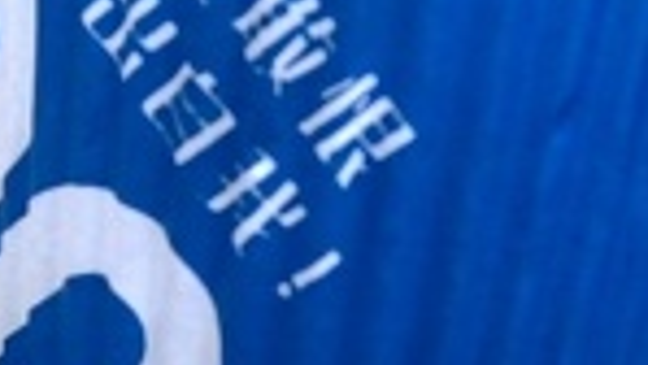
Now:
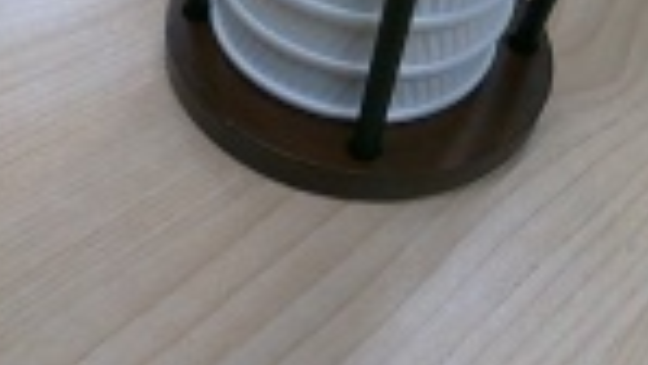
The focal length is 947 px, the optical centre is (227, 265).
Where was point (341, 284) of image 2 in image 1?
out of view
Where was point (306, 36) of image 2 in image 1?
out of view
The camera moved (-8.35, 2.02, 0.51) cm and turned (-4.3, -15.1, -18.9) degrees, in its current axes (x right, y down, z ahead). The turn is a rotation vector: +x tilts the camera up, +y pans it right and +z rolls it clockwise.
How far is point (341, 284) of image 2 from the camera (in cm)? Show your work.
Same point in image 1: out of view, so can't triangulate
Depth ≈ 22.4 cm
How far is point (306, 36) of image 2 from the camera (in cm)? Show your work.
Same point in image 1: out of view, so can't triangulate
Depth ≈ 22.3 cm
